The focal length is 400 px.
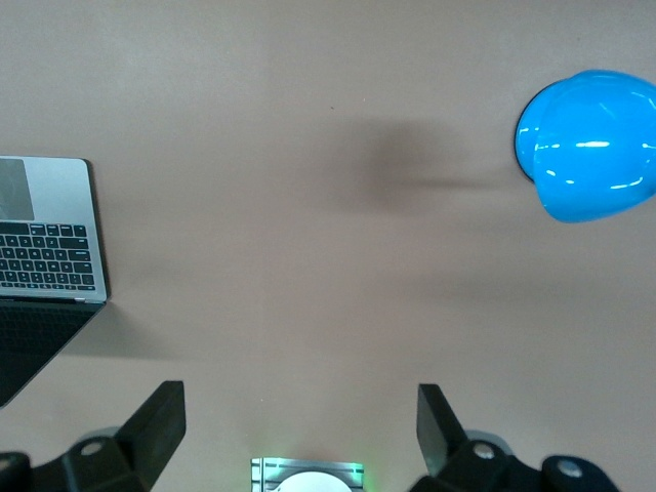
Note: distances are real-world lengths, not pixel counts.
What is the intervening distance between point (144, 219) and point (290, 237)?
0.688 ft

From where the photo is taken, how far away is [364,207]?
553 millimetres

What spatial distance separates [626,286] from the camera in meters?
0.58

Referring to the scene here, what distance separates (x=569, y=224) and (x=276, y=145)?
0.42 m

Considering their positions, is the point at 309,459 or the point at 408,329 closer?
the point at 408,329

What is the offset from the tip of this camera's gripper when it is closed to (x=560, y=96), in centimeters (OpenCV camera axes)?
(18.5, -17.4, 13.4)

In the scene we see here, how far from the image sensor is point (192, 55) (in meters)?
0.50

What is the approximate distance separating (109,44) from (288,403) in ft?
1.89

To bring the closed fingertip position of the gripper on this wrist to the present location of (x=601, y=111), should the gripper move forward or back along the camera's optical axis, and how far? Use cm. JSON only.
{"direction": "forward", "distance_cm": 11.0}

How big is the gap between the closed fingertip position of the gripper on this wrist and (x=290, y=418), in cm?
54.9

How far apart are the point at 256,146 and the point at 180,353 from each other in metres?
0.35

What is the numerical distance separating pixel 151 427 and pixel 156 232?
0.49m

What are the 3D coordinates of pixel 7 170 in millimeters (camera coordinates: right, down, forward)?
(-438, -105, 534)

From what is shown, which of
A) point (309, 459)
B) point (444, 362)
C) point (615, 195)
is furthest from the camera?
point (309, 459)

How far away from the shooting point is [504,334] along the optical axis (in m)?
0.61

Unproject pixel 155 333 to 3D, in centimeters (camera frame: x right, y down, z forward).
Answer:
(-27.3, 13.4, 61.6)

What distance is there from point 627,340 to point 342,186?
0.51 meters

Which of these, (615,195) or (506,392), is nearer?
(615,195)

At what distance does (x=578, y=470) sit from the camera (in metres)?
0.09

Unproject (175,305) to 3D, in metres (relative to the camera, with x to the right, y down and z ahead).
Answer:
(-0.235, 0.089, 0.602)

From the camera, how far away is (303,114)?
517mm

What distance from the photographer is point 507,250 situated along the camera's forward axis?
0.57 m

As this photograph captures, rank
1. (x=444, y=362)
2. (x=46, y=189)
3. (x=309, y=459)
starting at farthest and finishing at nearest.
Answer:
(x=309, y=459)
(x=444, y=362)
(x=46, y=189)

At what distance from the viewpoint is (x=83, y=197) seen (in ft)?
1.78

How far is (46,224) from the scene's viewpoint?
1.822 feet

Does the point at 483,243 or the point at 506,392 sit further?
the point at 506,392

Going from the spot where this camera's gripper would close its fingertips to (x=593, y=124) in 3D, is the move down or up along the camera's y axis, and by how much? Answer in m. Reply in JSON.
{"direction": "up", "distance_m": 0.146}
